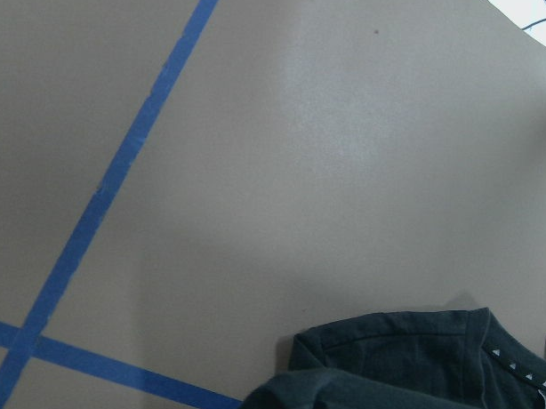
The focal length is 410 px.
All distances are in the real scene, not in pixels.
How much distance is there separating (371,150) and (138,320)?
19.3 centimetres

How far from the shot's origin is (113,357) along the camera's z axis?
0.683 feet

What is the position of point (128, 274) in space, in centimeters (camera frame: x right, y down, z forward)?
(-7.6, 3.7, 21.8)

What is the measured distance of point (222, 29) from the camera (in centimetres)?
26.8

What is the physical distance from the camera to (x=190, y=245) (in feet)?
0.77

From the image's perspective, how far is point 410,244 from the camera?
0.987 ft

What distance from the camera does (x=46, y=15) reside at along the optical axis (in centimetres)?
22.4

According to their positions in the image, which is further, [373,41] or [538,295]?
[538,295]

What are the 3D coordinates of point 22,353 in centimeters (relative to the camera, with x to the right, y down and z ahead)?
(-11.7, 7.0, 19.3)

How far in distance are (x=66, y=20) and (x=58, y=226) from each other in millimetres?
114

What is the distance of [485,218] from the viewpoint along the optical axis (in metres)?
0.34

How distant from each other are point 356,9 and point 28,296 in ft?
0.96

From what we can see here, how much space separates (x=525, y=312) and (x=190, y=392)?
0.909ft

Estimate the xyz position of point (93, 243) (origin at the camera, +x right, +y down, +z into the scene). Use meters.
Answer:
(-0.093, 0.020, 0.214)

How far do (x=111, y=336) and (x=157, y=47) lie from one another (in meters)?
0.17

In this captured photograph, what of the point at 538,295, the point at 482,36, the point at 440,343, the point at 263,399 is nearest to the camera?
the point at 263,399

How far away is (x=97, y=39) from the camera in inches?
9.19

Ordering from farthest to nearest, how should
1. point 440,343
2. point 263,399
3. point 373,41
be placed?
point 373,41
point 440,343
point 263,399

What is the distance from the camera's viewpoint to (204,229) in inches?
9.42

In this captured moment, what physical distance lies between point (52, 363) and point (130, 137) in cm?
12.1

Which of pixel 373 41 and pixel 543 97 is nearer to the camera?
pixel 373 41

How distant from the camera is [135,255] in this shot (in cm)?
22.1

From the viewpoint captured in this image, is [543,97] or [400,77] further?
[543,97]
